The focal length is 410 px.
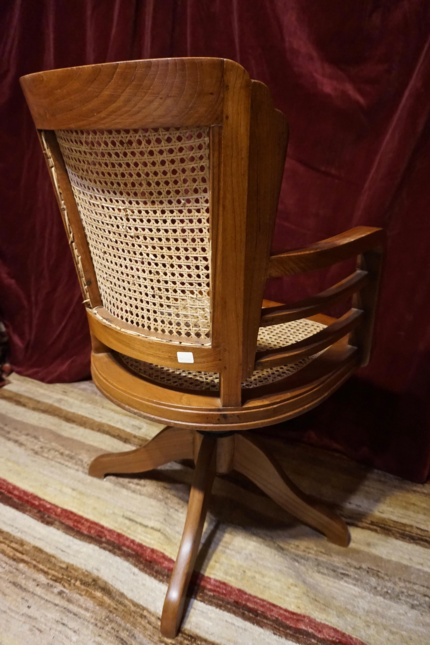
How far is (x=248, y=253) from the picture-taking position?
0.48 m

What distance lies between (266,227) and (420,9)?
671 mm

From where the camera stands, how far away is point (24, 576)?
855 millimetres

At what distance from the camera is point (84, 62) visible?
3.62ft

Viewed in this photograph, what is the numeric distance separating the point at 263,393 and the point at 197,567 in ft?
1.67

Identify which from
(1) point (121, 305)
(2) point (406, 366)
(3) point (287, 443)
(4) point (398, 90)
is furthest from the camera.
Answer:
(3) point (287, 443)

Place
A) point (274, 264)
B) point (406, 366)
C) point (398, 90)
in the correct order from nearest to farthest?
point (274, 264)
point (398, 90)
point (406, 366)

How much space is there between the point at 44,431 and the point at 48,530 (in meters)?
0.37

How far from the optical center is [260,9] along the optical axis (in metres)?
0.90

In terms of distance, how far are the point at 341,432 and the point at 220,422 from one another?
0.71m

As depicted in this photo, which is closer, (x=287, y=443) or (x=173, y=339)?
(x=173, y=339)

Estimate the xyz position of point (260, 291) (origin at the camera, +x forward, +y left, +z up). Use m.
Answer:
(0.52, -0.06, 0.04)

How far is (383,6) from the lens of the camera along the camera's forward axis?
0.82 meters

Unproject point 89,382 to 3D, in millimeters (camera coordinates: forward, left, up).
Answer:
(1492, 460, -220)

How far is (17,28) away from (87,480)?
1.23m

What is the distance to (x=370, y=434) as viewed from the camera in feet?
3.72

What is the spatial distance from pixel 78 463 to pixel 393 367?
2.94ft

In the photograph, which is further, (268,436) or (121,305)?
(268,436)

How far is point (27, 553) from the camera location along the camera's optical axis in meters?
0.90

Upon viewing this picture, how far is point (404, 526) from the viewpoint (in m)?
0.98

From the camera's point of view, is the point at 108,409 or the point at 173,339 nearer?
the point at 173,339

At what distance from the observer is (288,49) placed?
0.91 metres

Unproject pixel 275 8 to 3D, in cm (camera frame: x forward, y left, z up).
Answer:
(89, -13, 69)
